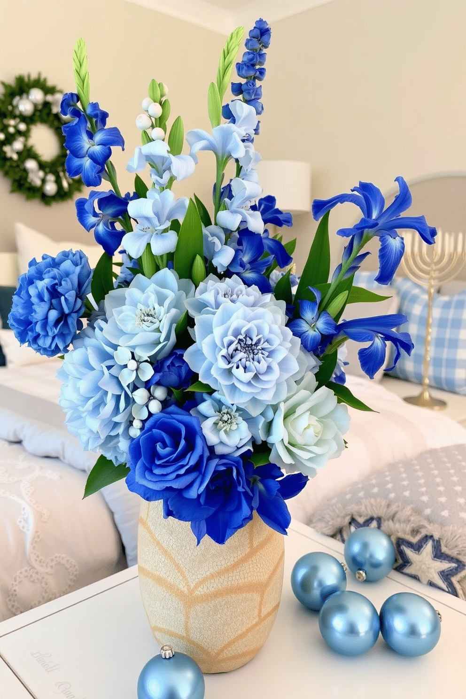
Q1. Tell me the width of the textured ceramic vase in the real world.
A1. 180 mm

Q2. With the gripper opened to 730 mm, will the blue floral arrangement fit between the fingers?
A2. yes

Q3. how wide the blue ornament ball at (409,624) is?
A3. 72 mm

